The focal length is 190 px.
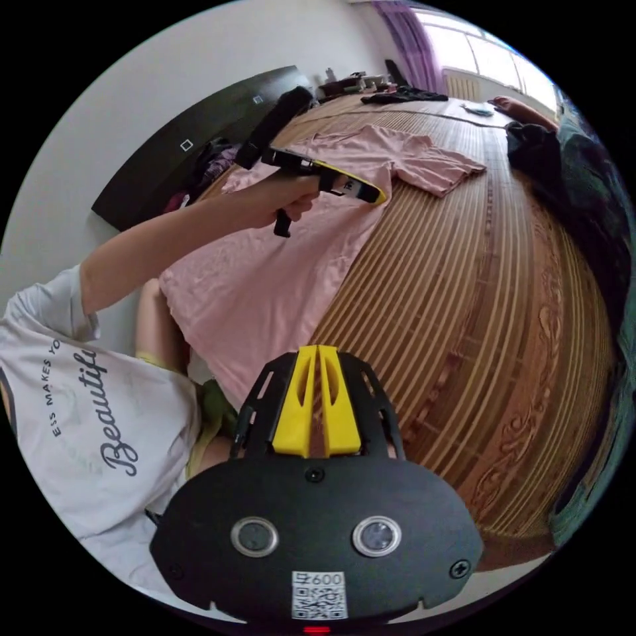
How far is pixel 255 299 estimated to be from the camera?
0.393 m

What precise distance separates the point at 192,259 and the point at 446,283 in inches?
31.27

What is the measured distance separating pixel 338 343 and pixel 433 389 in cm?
15.2

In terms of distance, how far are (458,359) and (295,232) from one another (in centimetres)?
42.2

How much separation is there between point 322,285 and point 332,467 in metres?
0.310

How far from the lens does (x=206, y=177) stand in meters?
0.996

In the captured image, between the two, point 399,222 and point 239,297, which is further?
point 239,297

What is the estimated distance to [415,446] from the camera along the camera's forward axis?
0.613 feet

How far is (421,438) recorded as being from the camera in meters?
0.188

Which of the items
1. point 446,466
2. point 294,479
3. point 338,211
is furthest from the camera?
point 338,211

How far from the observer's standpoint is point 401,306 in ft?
0.873

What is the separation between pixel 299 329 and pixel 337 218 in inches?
10.45

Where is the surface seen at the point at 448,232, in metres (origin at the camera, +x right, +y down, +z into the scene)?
(0.242, -0.174, 0.268)

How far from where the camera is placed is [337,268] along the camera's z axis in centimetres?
33.4

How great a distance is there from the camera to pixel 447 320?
0.750ft

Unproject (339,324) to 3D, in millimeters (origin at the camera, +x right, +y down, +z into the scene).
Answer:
(35, -2, 298)

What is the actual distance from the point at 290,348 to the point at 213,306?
0.279 metres

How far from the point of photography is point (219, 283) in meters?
0.471

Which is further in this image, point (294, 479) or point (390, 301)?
point (390, 301)

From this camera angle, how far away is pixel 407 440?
195mm

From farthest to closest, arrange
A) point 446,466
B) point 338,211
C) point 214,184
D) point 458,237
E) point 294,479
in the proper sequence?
point 214,184 > point 338,211 > point 458,237 > point 446,466 > point 294,479

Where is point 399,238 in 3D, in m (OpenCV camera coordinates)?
(0.152, -0.162, 0.305)

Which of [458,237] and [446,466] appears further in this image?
[458,237]
